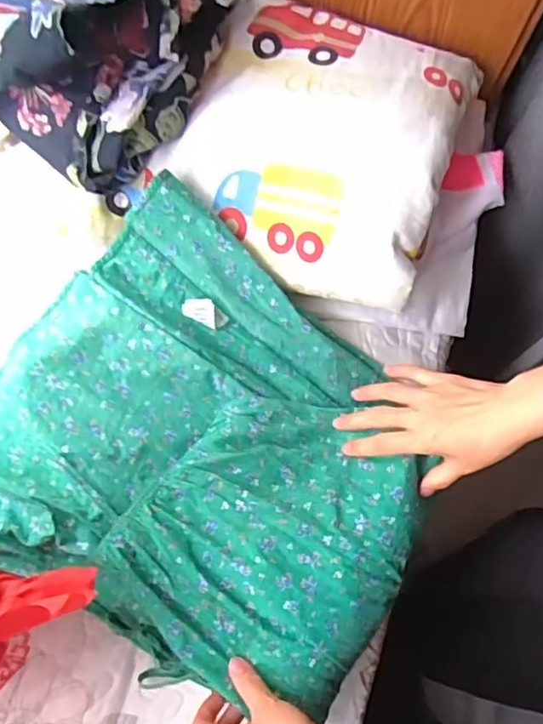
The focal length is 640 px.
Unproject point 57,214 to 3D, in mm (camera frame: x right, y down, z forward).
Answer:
(-222, -152, 687)

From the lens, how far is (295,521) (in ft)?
1.729

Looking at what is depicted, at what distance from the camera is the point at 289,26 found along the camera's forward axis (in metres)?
0.641

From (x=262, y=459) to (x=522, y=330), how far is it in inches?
21.25

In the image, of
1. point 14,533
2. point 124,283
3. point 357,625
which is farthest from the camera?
point 124,283

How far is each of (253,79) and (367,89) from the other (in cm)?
10.9

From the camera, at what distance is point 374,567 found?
20.52 inches

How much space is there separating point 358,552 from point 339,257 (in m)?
0.259

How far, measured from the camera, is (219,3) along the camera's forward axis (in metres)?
0.601

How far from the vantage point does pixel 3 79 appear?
60.8 centimetres

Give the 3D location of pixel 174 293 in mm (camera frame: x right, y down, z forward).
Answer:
(-93, -66, 626)

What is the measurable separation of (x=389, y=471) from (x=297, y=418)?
99 mm

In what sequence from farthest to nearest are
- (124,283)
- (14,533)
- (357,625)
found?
(124,283)
(14,533)
(357,625)

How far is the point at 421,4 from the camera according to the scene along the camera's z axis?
0.622m

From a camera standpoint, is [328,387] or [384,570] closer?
[384,570]

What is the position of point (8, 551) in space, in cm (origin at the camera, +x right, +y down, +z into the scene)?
(-22.8, 16.6, 56.0)

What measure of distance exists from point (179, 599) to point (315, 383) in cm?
23.5

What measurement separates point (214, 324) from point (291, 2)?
332mm

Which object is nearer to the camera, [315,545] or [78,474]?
[315,545]

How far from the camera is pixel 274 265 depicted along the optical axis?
0.592 m

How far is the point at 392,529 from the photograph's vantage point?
531mm

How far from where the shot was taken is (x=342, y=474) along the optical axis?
563 millimetres

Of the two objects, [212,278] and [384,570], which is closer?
[384,570]
